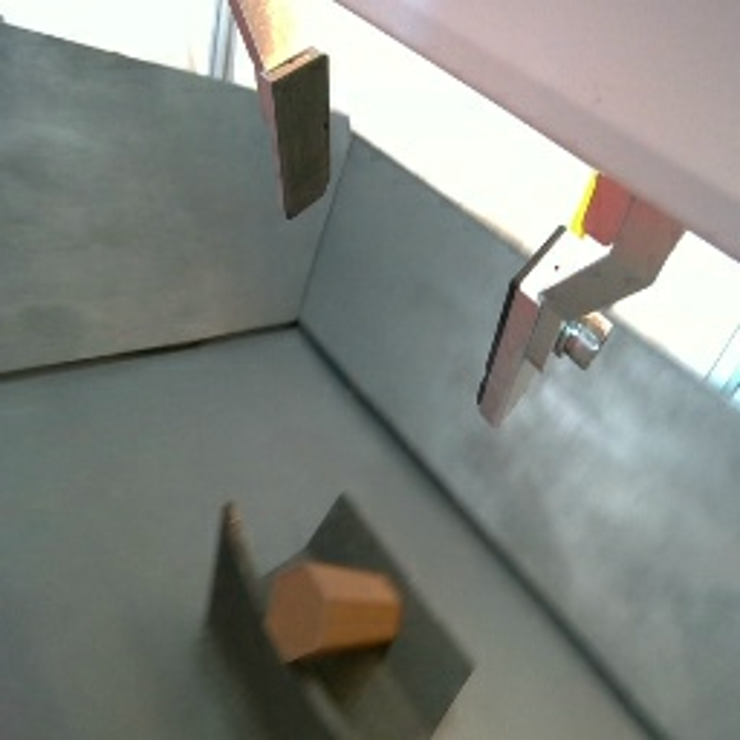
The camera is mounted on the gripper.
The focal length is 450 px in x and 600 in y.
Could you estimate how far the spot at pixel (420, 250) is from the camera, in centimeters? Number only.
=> 51.0
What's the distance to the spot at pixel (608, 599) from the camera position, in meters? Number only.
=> 0.347
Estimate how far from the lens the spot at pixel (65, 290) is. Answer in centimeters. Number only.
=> 36.2
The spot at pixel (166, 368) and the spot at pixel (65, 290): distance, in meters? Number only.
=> 0.091
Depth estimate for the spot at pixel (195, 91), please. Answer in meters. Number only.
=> 0.455
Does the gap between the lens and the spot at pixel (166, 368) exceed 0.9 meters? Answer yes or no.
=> No
